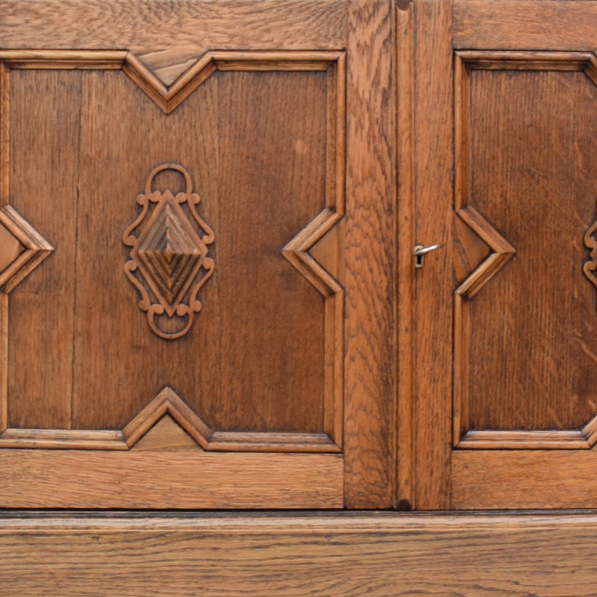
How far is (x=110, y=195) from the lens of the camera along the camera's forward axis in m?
1.10

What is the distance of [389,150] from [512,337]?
0.32 meters

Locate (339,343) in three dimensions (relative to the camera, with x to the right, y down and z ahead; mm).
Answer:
(58, 64, 1111)

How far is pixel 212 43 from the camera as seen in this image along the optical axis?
1.10 meters

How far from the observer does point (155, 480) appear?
109cm

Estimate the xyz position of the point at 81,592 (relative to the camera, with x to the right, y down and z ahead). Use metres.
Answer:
(-0.30, 0.40, 1.04)

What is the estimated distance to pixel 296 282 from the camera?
3.66 feet

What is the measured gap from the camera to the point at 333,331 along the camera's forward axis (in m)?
1.12

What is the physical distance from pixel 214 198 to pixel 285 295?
0.57 ft

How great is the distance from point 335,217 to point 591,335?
410mm

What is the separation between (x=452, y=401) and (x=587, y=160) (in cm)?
40

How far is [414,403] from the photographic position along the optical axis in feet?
3.66

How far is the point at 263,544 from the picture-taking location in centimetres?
106

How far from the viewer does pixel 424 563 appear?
42.6 inches

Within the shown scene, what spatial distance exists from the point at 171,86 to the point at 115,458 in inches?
21.2

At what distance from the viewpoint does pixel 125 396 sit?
3.60 feet

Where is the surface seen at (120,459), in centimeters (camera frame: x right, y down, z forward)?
(-25, 23, 109)

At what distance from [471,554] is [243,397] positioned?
0.38 m
